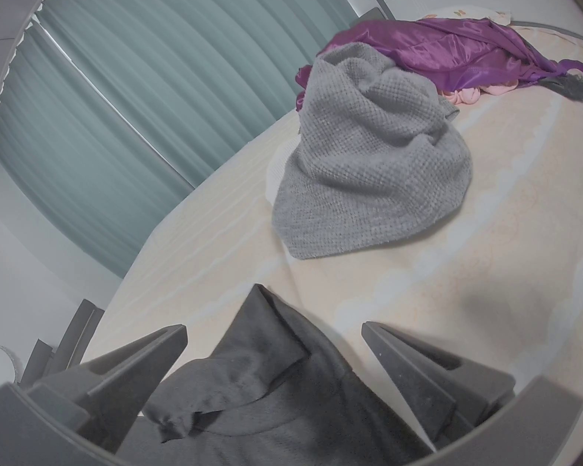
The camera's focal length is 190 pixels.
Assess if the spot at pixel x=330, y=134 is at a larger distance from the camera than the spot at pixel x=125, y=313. No
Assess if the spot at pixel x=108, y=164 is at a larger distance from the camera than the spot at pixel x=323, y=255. Yes
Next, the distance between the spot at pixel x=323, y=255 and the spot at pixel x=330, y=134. 9.1 centimeters
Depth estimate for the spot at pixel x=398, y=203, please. 10.5 centimeters
